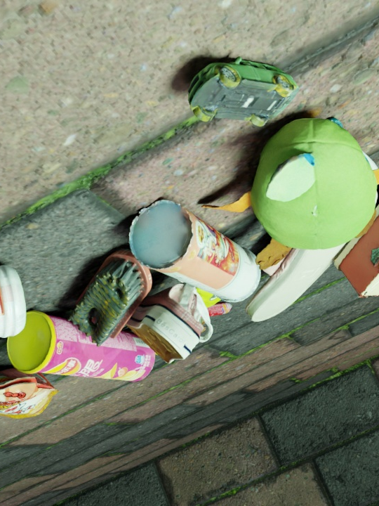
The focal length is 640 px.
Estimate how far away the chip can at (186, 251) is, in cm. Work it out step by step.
Opposite edges: (135, 216), (251, 295)
Physical size across the view ≈ 15.3 cm
Size in the image = √((251 - 135)² + (295 - 216)²) = 140 px
Depth = focal length × physical size / size in the image = 640 × 15.3 / 140 = 69.9 cm
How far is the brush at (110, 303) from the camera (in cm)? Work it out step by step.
Opposite edges: (138, 260), (85, 333)
Physical size across the view ≈ 10.1 cm
Size in the image = √((138 - 85)² + (333 - 260)²) = 90 px
Depth = focal length × physical size / size in the image = 640 × 10.1 / 90 = 71.8 cm
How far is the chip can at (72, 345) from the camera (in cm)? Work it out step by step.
Opposite edges: (7, 341), (155, 352)
Physical size across the view ≈ 18.8 cm
Size in the image = √((155 - 7)² + (352 - 341)²) = 148 px
Depth = focal length × physical size / size in the image = 640 × 18.8 / 148 = 81.3 cm
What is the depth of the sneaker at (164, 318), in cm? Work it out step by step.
Opposite edges: (139, 337), (197, 289)
Physical size across the view ≈ 9.2 cm
Size in the image = √((197 - 139)² + (337 - 289)²) = 75 px
Depth = focal length × physical size / size in the image = 640 × 9.2 / 75 = 78.5 cm
